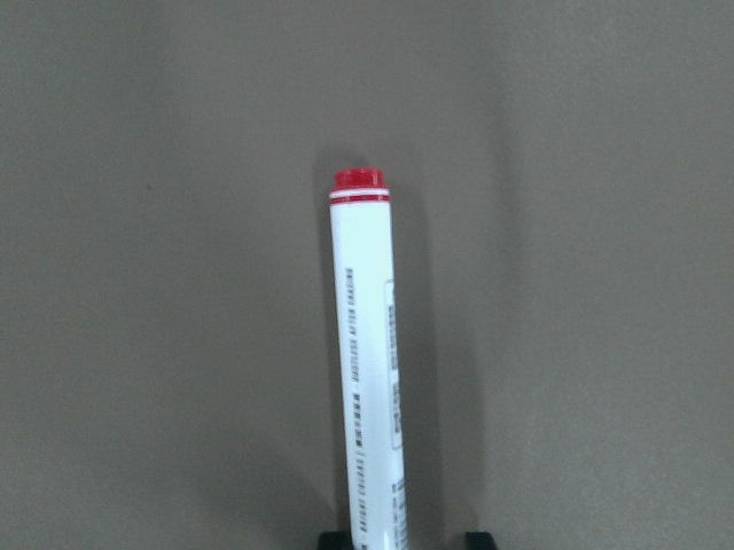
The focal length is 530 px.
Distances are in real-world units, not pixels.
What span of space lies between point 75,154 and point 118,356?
5.7cm

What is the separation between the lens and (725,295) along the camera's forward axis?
0.146 metres

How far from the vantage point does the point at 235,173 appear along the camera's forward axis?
14.5cm

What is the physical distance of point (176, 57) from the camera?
0.143 m

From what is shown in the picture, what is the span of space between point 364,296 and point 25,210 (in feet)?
0.318

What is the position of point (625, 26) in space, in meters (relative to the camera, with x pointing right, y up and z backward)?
(0.069, 0.067, -0.142)

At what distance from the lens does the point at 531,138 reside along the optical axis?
0.144 meters

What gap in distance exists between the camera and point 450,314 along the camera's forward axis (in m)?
0.148

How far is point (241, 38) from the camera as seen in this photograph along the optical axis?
0.143 meters

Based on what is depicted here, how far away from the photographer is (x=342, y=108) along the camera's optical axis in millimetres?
144

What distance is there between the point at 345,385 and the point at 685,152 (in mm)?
111

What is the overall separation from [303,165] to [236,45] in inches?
1.44

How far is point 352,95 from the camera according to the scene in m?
0.143

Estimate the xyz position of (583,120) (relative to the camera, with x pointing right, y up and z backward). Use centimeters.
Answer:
(5.8, 4.2, -14.3)

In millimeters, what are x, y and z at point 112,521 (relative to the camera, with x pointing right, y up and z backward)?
(-73, -70, -152)

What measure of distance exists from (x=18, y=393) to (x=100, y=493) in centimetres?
3.7

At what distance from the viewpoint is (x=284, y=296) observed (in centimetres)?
14.8

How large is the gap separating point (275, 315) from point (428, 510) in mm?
70
